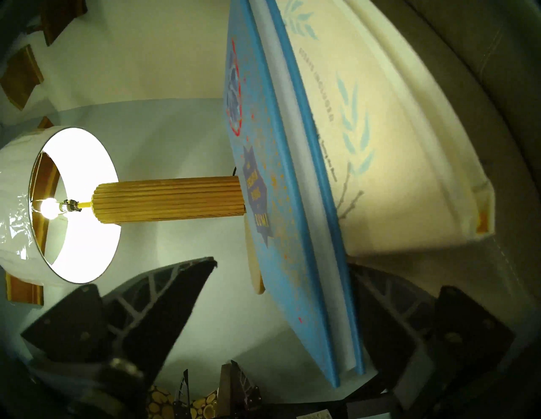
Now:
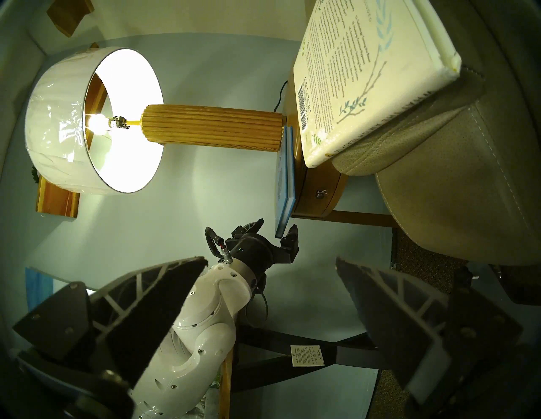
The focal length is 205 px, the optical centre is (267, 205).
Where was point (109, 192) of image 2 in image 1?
[67, 285]
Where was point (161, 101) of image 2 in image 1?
[114, 178]
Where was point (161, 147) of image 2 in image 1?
[119, 227]
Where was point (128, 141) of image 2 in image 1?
[84, 220]
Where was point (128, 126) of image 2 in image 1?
[80, 209]
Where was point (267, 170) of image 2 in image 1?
[236, 229]
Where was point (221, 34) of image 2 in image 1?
[173, 99]
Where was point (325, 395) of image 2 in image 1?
out of view
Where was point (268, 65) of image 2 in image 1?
[223, 126]
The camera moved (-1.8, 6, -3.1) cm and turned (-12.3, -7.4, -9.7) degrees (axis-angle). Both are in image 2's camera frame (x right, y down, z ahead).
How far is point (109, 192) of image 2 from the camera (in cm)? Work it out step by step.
In image 1: (67, 285)
Lens distortion: too large to triangulate
Depth ≈ 56.9 cm
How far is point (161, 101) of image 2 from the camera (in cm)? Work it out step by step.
In image 1: (114, 178)
Lens distortion: too large to triangulate
Depth ≈ 74.5 cm
